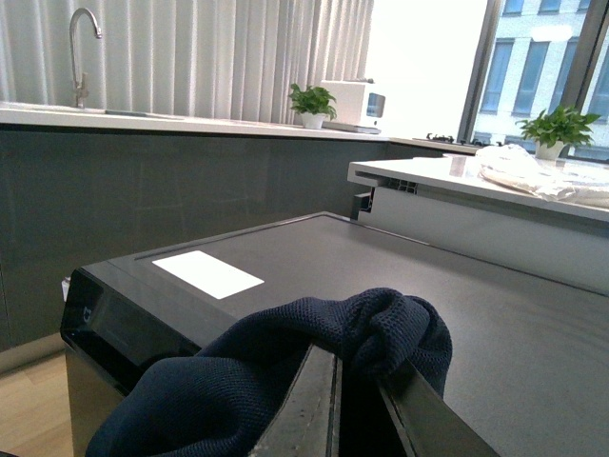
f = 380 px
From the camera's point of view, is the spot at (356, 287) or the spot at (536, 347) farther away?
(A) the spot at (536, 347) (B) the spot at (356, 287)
B
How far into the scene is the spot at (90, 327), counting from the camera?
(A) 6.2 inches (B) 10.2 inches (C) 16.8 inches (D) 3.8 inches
C
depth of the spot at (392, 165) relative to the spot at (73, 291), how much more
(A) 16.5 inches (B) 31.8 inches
A
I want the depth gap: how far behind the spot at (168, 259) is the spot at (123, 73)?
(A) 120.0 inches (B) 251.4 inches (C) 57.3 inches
C
